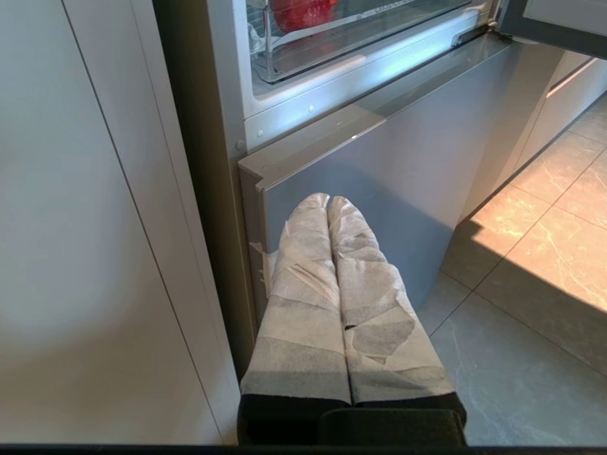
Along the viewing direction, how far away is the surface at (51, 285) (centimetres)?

38.8

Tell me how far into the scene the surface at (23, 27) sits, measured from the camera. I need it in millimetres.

271

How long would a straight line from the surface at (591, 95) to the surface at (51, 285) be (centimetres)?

224.3

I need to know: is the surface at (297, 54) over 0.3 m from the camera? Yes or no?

Yes

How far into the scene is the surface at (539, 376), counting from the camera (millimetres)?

1116

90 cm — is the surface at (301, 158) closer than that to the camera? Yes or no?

Yes

